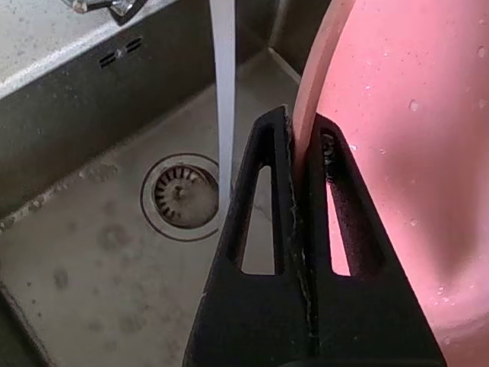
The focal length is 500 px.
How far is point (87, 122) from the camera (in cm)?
56.2
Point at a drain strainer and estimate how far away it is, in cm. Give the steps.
Position in the image: (177, 193)
Edges: (179, 154), (179, 240)
Size in the image = 240 - 154 = 86 px
True size ~ 11.3 cm
Distance = focal length * true size / size in the image = 500 * 11.3 / 86 = 65.7 cm
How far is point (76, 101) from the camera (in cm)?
51.9
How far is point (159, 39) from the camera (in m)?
0.538
